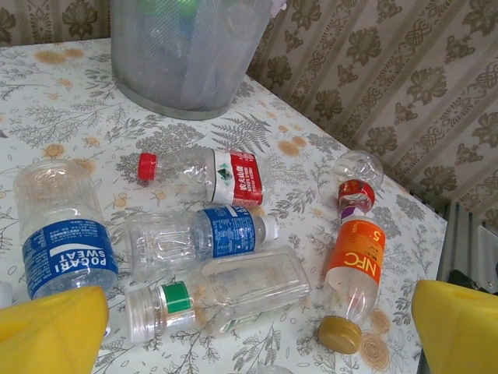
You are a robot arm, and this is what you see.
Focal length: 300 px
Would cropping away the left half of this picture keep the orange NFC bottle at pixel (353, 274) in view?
yes
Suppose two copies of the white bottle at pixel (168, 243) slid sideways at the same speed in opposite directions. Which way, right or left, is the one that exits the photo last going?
right
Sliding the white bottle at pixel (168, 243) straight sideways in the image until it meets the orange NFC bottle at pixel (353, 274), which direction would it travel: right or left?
right
